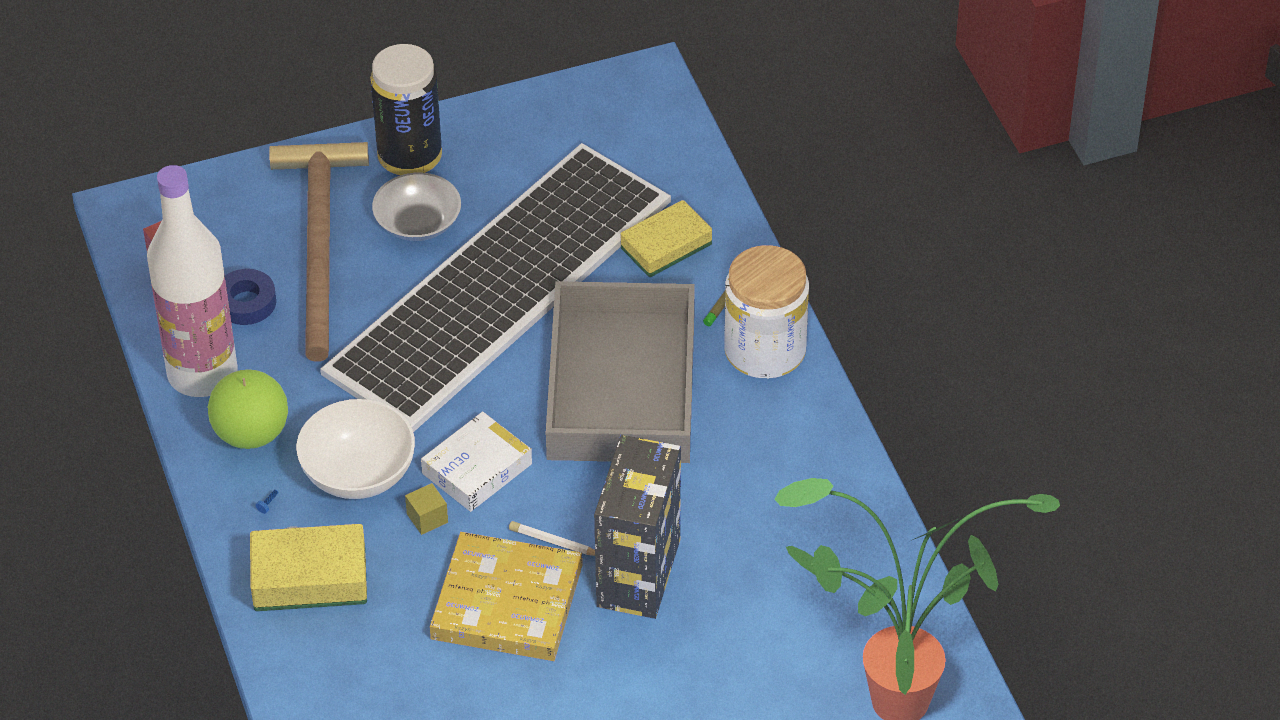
Query: What's the depth of point <1175, 545> in this frame? Answer in feet. Number only.
Result: 15.0
Query: Tell me how far into the scene the bowl at <416, 206> sits, measured from the camera. Answer in feet. Number only.
Result: 12.7
Query: Distance of the box at <506, 596> from the lens? Answer in feet. Number only.
Result: 11.5
Query: Give the 3D distance separating the tray at <619, 367> and the box at <506, 596>. Answer in feet. Number only.
Result: 1.1
Query: camera to the cube at <426, 508> distance pls
Answer in feet. Number only.
Result: 11.7
Query: So how far away from us is point <297, 582> in this picture? Answer in feet. Number only.
Result: 11.5
Query: Straight-line distance, point <439, 143> to the cube at <426, 508>? Answer in feet. Number only.
Result: 1.7
